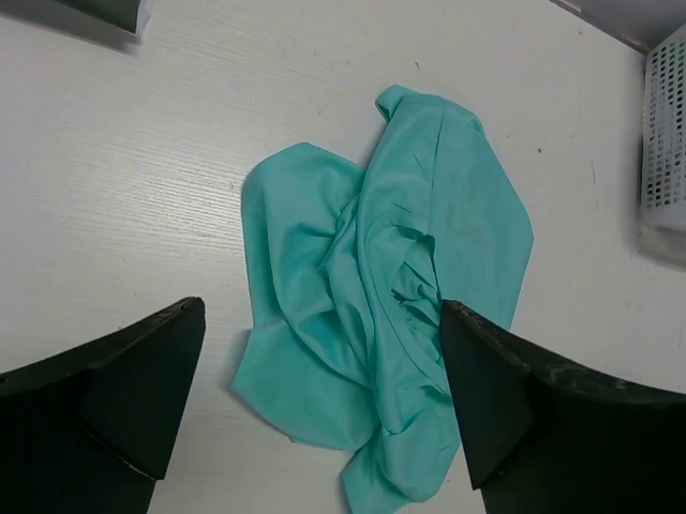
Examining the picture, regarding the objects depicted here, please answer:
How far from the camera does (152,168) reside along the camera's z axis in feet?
1.171

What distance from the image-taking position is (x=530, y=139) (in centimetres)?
54.4

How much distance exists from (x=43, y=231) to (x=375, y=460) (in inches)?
13.73

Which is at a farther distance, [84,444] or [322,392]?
[322,392]

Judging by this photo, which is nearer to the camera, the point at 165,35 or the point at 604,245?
the point at 165,35

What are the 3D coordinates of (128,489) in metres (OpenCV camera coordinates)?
(-0.048, 0.053, 0.097)

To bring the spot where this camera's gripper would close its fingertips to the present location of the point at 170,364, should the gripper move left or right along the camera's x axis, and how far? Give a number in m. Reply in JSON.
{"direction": "left", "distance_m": 0.042}

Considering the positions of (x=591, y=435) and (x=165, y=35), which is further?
(x=165, y=35)

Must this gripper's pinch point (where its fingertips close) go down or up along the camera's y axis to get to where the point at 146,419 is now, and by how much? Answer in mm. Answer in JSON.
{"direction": "down", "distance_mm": 23}

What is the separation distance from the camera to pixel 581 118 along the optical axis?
0.588 meters

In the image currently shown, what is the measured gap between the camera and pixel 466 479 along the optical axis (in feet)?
1.559

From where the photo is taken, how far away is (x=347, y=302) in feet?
1.224

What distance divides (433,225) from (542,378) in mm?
367

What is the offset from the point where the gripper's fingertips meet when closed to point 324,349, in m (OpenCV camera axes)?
(-0.004, 0.065, 0.240)

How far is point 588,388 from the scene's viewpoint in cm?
7.1

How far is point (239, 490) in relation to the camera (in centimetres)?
37.3

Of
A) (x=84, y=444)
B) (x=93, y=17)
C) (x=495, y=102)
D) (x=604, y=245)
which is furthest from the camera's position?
(x=604, y=245)

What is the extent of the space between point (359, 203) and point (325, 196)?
3.7 centimetres

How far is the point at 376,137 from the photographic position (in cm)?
44.9

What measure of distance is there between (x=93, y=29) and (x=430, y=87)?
0.339 m

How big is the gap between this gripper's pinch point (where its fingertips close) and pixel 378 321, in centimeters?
23.2

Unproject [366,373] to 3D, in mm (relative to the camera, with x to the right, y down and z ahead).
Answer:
(29, 105, 393)

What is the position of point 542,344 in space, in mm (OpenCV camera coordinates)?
(266, 107, 535)

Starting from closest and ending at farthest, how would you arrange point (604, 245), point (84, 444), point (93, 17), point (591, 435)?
point (591, 435) < point (84, 444) < point (93, 17) < point (604, 245)

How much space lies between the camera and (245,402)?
379 millimetres

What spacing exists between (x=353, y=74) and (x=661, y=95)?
0.492 m

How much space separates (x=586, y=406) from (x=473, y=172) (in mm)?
425
